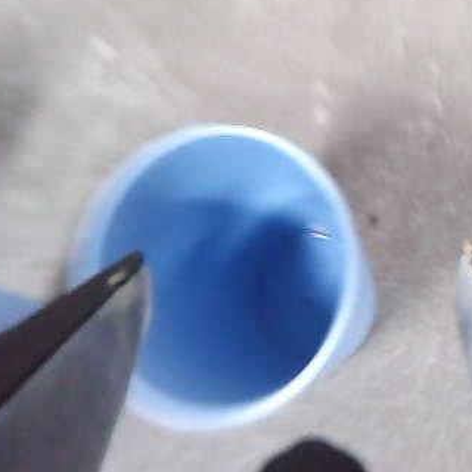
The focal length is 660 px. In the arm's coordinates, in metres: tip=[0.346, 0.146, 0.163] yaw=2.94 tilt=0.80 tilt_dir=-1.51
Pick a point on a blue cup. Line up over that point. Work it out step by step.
Blue cup: pixel (239, 223)
Where the gripper would land: (345, 305)
Offset right in the image ≈ -0.052 m
Offset up in the image ≈ 0.040 m
Image right, in the arm's axes = (cos(yaw), sin(yaw)) = (cos(2.94), sin(2.94)) = (-0.980, 0.200)
Image up, in the arm's axes = (-sin(yaw), cos(yaw)) = (-0.200, -0.980)
Move = offset right × image right + offset up × image up = -0.052 × (-0.980, 0.200) + 0.040 × (-0.200, -0.980) = (0.043, -0.050) m
Target = tip + move = (0.346, 0.146) + (0.043, -0.050) = (0.389, 0.096) m
Distance to move = √(0.043² + (-0.050)²) = 0.066 m
Lined up before the move (within 0.02 m)? 0.066 ≥ 0.02, so no
